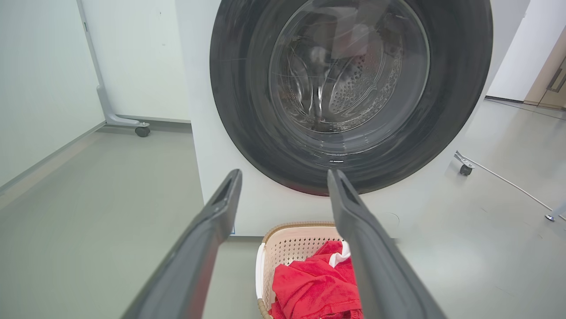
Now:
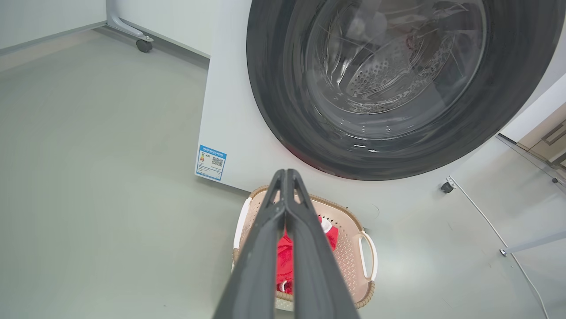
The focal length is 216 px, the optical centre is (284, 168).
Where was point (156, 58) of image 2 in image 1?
[156, 138]
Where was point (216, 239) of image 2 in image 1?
[245, 292]
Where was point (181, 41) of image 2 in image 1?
[173, 117]
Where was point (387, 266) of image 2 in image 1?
[430, 272]
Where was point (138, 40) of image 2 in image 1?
[136, 128]
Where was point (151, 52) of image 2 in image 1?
[150, 135]
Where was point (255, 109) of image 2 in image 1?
[245, 158]
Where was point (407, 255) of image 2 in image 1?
[448, 254]
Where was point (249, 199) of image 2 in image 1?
[263, 245]
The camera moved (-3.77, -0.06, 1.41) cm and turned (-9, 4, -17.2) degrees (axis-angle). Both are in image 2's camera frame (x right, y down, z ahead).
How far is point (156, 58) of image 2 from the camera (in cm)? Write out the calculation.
Match in image 1: (156, 138)
Lens distortion: small
Corrected for the turn = (156, 138) rotated by (9, -4, 17.2) degrees = (149, 57)
Parallax in x = 149 - 156 = -7 px, too small to triangulate
Depth by eye ~ 101.5 cm
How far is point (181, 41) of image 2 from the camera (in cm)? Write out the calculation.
Match in image 1: (173, 117)
Lens distortion: small
Corrected for the turn = (173, 117) rotated by (9, -4, 17.2) degrees = (173, 40)
Parallax in x = 173 - 181 = -8 px, too small to triangulate
Depth by eye ~ 105.2 cm
